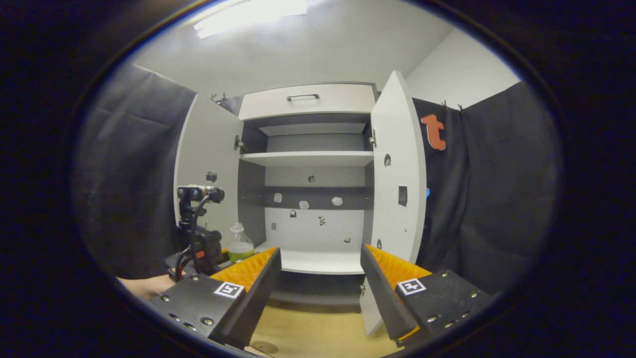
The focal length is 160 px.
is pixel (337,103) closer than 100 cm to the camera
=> yes
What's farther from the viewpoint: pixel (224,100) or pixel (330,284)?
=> pixel (224,100)
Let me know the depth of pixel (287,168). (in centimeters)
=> ~79.9 cm
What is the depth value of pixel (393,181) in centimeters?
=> ~31.8 cm
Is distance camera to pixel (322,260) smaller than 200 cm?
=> yes
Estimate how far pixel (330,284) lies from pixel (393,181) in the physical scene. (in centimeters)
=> ~71.0 cm
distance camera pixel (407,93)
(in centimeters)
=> ~22.0 cm
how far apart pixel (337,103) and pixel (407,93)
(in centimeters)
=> ~30.7 cm
